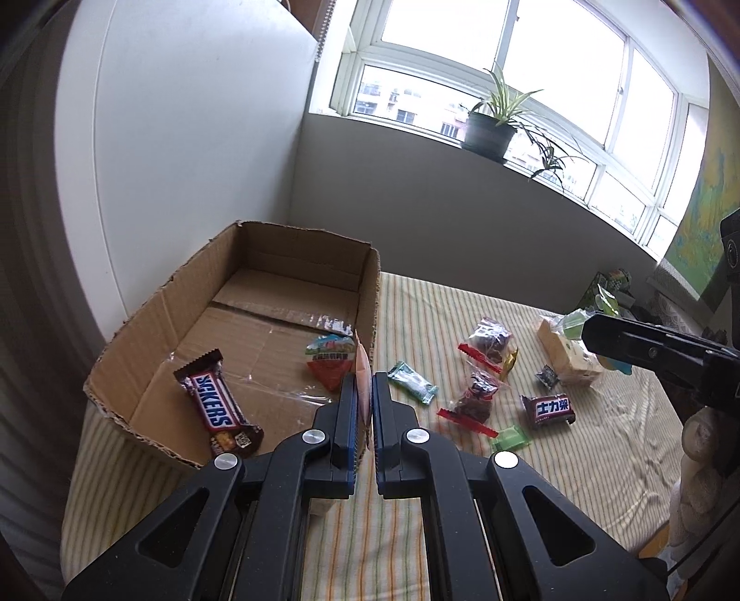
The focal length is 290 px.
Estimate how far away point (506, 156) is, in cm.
66.7
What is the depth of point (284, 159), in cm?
57.0
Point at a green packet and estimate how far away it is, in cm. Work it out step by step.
Location: (402, 374)
Edges: (393, 367), (433, 397)
Apparent size = sqrt((433 - 393)^2 + (397 - 367)^2) = 50 px
Actual size ≈ 4.5 cm
Distance = focal length * actual size / apparent size = 290 * 4.5 / 50 = 26.1 cm
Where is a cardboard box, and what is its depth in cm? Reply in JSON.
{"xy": [263, 289], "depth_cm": 30.0}
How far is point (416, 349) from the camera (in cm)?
28.6
